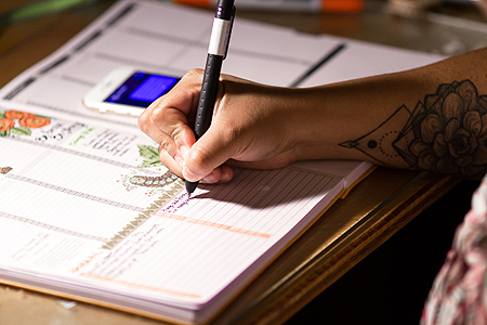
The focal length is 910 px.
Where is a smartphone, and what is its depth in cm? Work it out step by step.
Pixel: (128, 91)
Opposite edges: (83, 100), (179, 80)
Span in the image = sqrt((179 - 83)^2 + (100 - 80)^2) = 98 px
Physical span: about 7.7 cm
Depth = focal length * physical span / span in the image = 910 * 7.7 / 98 = 71.5 cm
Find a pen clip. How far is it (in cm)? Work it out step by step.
Pixel: (229, 31)
Opposite edges: (224, 59), (234, 5)
Span in the image = sqrt((234 - 224)^2 + (59 - 5)^2) = 55 px
Physical span: about 3.5 cm
Depth = focal length * physical span / span in the image = 910 * 3.5 / 55 = 57.9 cm
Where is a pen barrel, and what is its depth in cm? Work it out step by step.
Pixel: (208, 94)
Opposite edges: (197, 139), (215, 55)
Span in the image = sqrt((215 - 197)^2 + (139 - 55)^2) = 86 px
Physical span: about 5.6 cm
Depth = focal length * physical span / span in the image = 910 * 5.6 / 86 = 59.3 cm
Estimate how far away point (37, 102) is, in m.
0.721
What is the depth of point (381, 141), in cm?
63.3
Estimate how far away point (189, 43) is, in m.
0.821
